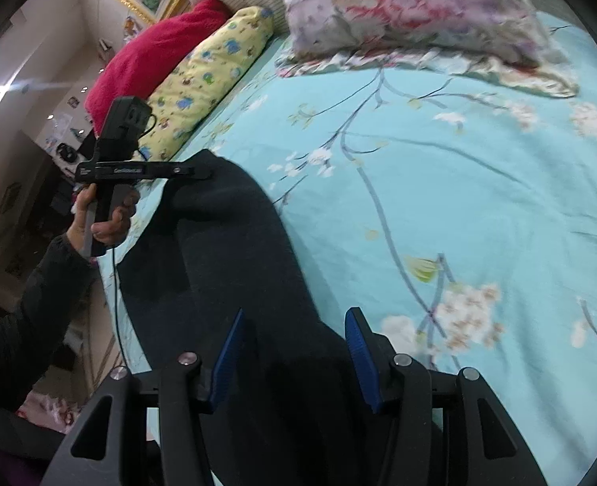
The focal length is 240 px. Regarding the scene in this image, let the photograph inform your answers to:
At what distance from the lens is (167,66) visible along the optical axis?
410mm

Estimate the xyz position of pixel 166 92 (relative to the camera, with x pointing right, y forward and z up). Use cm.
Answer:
(-30.2, 42.4, 35.0)

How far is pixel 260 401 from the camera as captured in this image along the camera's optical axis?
13.0 centimetres

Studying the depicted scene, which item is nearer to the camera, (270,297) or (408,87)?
(270,297)

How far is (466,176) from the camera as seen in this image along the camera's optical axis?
0.14 m

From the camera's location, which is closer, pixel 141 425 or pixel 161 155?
pixel 141 425

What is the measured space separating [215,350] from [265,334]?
7.2 centimetres

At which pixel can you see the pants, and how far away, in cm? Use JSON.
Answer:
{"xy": [233, 242], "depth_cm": 20.0}

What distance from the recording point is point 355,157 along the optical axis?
19.7 cm

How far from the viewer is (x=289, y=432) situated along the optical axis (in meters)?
0.12

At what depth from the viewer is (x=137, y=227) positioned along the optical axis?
397 millimetres

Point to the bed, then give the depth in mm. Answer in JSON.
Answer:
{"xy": [455, 187], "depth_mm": 140}

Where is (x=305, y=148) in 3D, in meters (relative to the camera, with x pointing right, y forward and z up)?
(0.008, 0.237, 0.096)

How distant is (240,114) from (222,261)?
0.30 meters

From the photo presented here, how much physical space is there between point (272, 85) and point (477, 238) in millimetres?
407

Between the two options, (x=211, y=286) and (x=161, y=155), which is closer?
(x=211, y=286)

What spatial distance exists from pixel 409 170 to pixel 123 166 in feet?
0.86

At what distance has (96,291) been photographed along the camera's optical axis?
2766mm

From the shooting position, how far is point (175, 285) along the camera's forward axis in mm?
234
